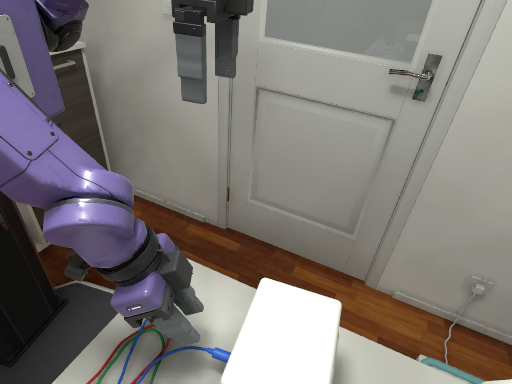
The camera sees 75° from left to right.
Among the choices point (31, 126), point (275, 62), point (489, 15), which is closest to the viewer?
point (31, 126)

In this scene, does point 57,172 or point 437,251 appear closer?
point 57,172

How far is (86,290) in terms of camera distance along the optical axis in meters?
1.225

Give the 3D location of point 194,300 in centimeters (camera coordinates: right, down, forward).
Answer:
(-8.4, 14.8, 45.5)

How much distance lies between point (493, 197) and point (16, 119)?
1.376 m

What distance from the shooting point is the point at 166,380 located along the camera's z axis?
463mm

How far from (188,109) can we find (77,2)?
2.993 feet

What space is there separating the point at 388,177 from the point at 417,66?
42.6 cm

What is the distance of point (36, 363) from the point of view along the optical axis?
39.71 inches

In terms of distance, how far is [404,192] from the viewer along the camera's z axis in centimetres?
131.7

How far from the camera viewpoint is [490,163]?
1.124 metres

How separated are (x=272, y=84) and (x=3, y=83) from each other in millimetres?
1148

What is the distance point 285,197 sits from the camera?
1.612m

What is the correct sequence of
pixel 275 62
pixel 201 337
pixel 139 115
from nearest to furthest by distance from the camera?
1. pixel 201 337
2. pixel 275 62
3. pixel 139 115

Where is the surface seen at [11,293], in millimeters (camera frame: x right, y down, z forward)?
(-696, 289, 948)

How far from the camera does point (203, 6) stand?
13.08 inches

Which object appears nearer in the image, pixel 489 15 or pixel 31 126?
pixel 31 126

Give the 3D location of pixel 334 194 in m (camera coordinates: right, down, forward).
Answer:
(0.349, 0.011, 1.482)

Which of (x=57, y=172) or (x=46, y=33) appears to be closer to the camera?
(x=57, y=172)

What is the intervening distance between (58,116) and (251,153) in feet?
2.830

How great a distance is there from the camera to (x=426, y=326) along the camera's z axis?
149.3 cm

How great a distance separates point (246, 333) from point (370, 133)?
106.8cm

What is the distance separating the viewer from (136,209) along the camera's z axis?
1.983 meters
